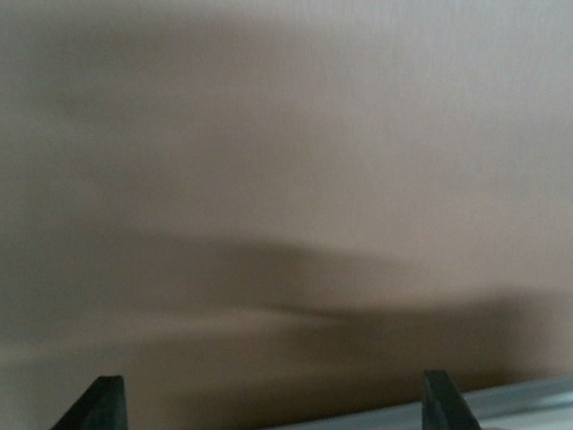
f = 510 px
Let me know the depth of the point at 194,99. I need it in meters.
0.178 m
Distance of the point at 354,134 from the lens in meters?
0.185 m
Between the point at 40,30 and the point at 286,277, what's closest to the camera?
the point at 40,30
How much is the distance from the point at 268,7 to the point at 354,134 in meters?
0.054 m
how far is it the point at 286,277 to the point at 334,7
I need it in meters.
0.107 m
Roughly how far is the point at 40,30 from the point at 194,99 in the actual scene in meters?
0.054 m
Estimate depth: the point at 334,7. I need it in meters.
0.165 m
